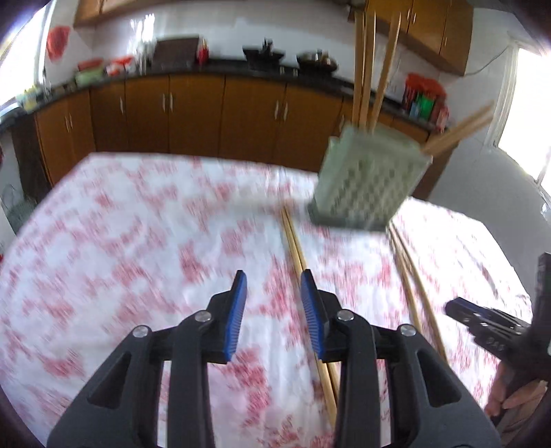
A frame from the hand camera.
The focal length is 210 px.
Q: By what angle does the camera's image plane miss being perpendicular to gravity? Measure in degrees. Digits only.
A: 49
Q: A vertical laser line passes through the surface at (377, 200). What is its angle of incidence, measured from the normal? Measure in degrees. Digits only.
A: 87
